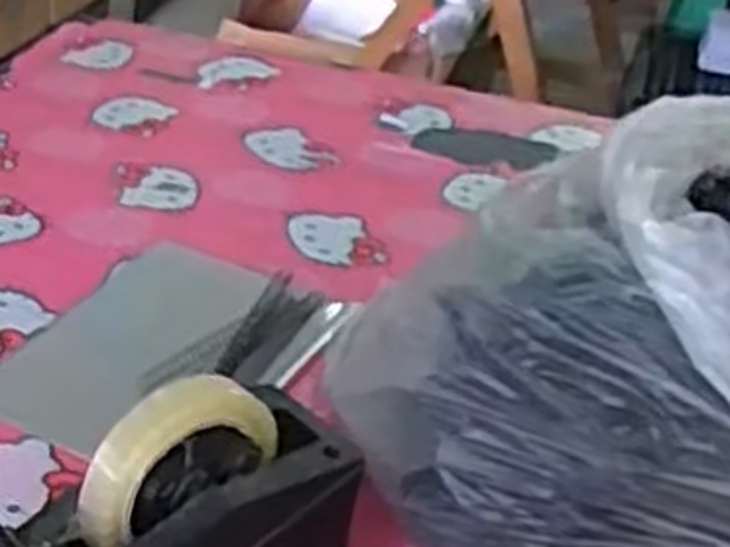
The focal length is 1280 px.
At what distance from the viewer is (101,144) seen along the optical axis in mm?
1165

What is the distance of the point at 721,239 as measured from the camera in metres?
0.651

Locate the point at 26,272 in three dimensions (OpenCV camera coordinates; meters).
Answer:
(-0.253, -0.003, 0.939)

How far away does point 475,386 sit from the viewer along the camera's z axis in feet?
2.193

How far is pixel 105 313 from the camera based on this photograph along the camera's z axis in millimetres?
887

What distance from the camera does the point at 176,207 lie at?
3.522ft

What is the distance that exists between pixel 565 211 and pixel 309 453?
0.190m

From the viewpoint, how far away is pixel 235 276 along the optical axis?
3.152 feet

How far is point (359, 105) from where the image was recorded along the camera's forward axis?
131.3 cm

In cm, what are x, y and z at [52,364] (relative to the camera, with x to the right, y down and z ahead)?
(-20.4, 5.9, 82.1)

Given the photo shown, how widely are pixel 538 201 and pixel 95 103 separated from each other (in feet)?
2.098

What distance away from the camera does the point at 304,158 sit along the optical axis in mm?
1192

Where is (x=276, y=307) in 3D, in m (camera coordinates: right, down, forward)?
(-0.064, 0.024, 0.921)

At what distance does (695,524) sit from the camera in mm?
639
